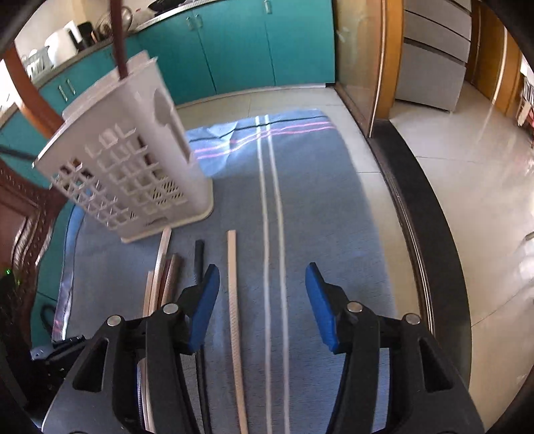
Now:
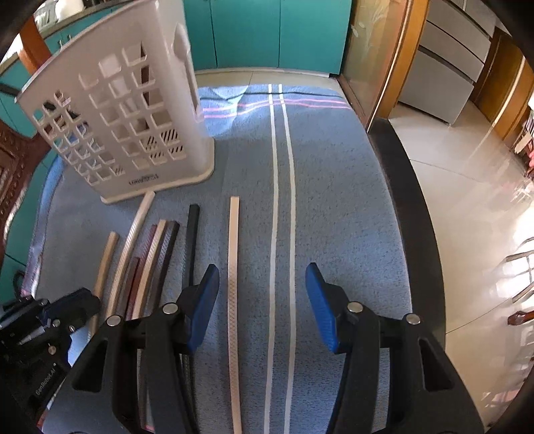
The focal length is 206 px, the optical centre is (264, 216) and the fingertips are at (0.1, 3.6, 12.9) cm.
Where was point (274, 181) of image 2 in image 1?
[263, 213]
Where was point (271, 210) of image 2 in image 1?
[262, 238]
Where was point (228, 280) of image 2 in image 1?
[229, 301]
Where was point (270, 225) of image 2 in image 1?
[263, 252]
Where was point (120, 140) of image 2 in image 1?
[130, 193]
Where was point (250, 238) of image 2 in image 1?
[246, 264]
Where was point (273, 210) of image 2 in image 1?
[264, 238]
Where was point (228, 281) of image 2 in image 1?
[229, 302]
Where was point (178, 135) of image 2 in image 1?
[176, 185]
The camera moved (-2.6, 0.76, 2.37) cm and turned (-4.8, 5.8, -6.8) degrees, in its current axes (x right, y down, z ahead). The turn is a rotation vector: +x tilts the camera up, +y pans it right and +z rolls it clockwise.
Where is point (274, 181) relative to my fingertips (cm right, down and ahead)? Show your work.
Match in image 1: (263, 213)
Lens distortion: small
Without the rotation = (263, 213) rotated by (4.8, -5.8, 6.8) degrees = (243, 194)
Shift in x = 243 − 274 = -31 px
Pixels from centre = 243 − 264 = -21 px
Depth = (focal length × move right − pixels from centre × move ahead) / shift = (206 × (-2.6) − (-21) × 2.37) / (-31) = (-535.6 − (-49.77)) / (-31) = -485.83 / (-31) = 15.7 cm
Right of the camera = (x − centre x) × depth / focal length = (274 − 264) × 15.7 / 206 = 0.8 cm
Down from the camera = (y − centre y) × depth / focal length = (181 − 216) × 15.7 / 206 = -2.7 cm
From the fingertips = (right, down, depth) − fingertips = (0.8, -2.7, 15.7) − (0.1, 3.6, 12.9) = (0.7, -6.3, 2.8) cm
Between the fingers? no
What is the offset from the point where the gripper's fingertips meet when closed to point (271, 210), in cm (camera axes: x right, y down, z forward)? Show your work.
Match in image 1: (262, 238)
Lens distortion: small
Without the rotation = (262, 238) rotated by (4.8, -5.8, 6.8) degrees = (240, 219)
Shift in x = 240 − 271 = -31 px
Pixels from centre = 240 − 264 = -24 px
Depth = (focal length × move right − pixels from centre × move ahead) / shift = (206 × (-2.6) − (-24) × 2.37) / (-31) = (-535.6 − (-56.88)) / (-31) = -478.72 / (-31) = 15.4 cm
Right of the camera = (x − centre x) × depth / focal length = (271 − 264) × 15.4 / 206 = 0.5 cm
Down from the camera = (y − centre y) × depth / focal length = (210 − 216) × 15.4 / 206 = -0.4 cm
From the fingertips = (right, down, depth) − fingertips = (0.5, -0.4, 15.4) − (0.1, 3.6, 12.9) = (0.4, -4.0, 2.5) cm
Between the fingers? no
